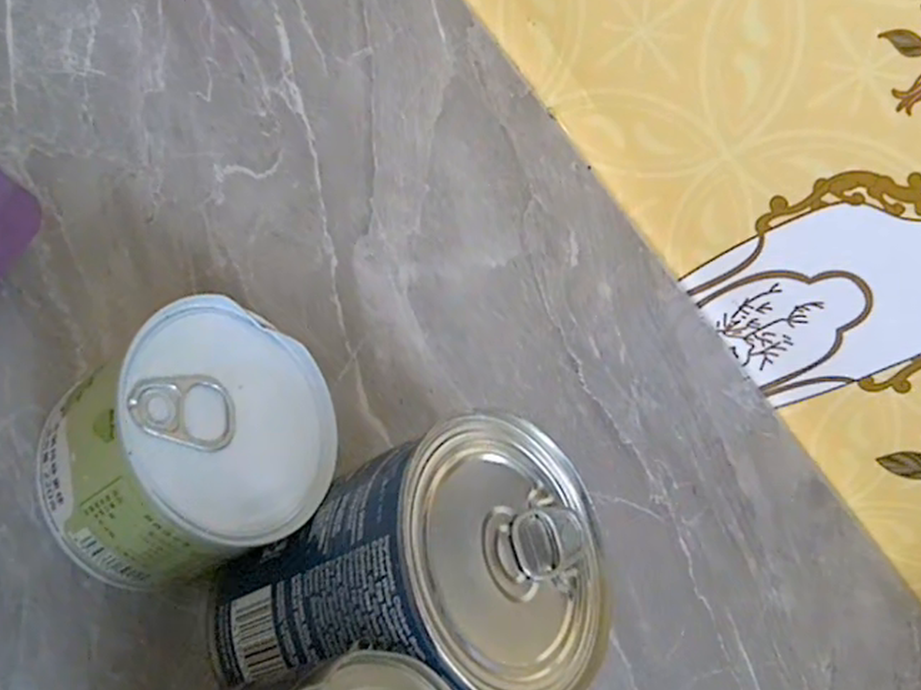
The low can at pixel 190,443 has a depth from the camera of 0.28 metres.
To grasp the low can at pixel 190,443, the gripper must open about 0.07 metres.
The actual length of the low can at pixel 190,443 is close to 0.10 metres.
